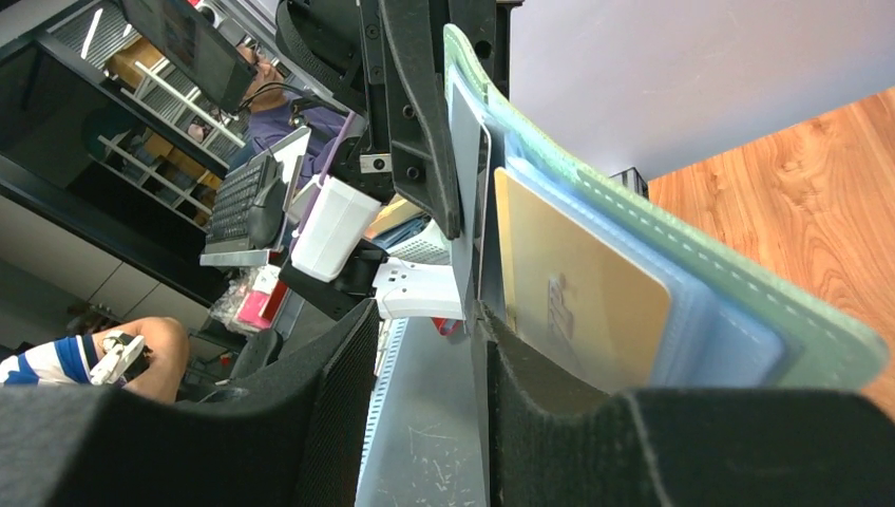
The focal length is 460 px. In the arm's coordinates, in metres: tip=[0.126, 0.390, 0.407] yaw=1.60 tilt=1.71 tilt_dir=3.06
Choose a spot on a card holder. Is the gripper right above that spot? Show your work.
Card holder: pixel (831, 354)
Where the gripper would land: below the image
Error right in the image ≈ 0.084 m
Error up in the image ≈ -0.063 m, after correcting for the viewing angle (in raw pixels, the point is above the landing spot)
Image right, in the arm's axes = (cos(yaw), sin(yaw)) = (cos(1.60), sin(1.60)) = (-0.029, 1.000)
Image up, in the arm's axes = (-sin(yaw), cos(yaw)) = (-1.000, -0.029)
Move = error right × image right + error up × image up = 0.084 × (-0.029, 1.000) + (-0.063) × (-1.000, -0.029) = (0.061, 0.086) m
Target = tip + move = (0.126, 0.390) + (0.061, 0.086) = (0.187, 0.476) m
Distance to move = √(0.061² + 0.086²) = 0.105 m
Lined up (within 0.02 m)? 0.105 ≥ 0.02, so no
